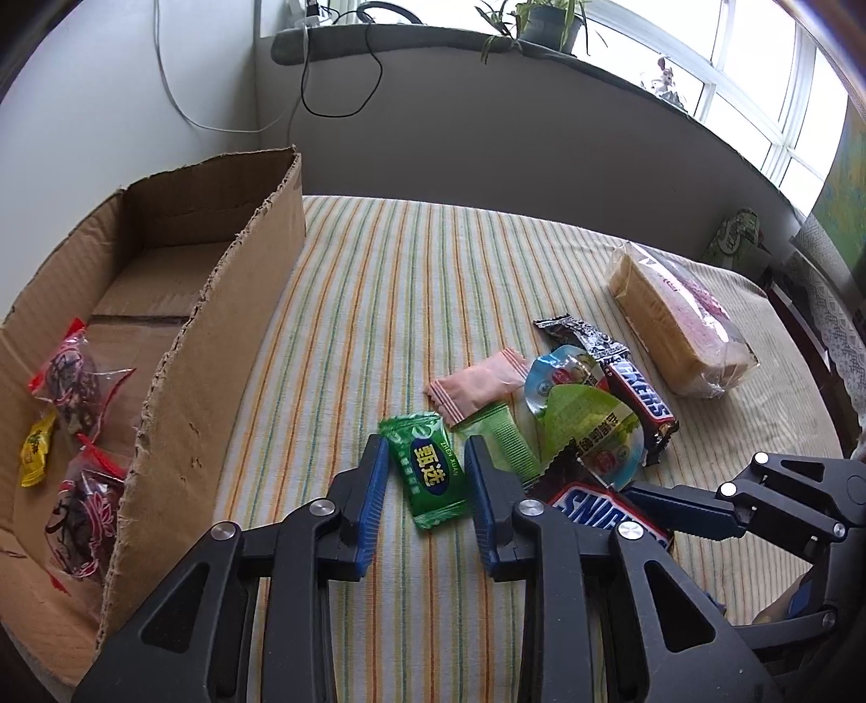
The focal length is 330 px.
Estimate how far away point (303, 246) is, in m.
0.199
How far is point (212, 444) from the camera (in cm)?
9.6
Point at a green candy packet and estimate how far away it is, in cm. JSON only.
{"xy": [434, 477], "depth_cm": 11.7}
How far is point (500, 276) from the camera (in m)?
0.201
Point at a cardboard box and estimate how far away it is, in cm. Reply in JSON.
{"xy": [176, 296], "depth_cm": 15.6}
